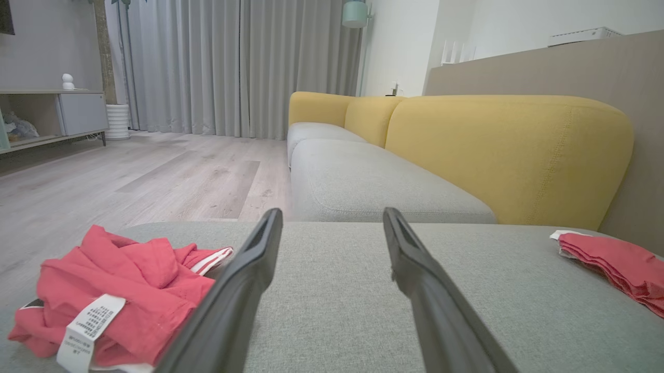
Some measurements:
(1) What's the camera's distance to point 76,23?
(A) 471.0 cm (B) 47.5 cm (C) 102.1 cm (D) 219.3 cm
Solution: (D)
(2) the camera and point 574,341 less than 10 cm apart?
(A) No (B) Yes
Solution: (A)
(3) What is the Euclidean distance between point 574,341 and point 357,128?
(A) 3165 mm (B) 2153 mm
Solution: (B)
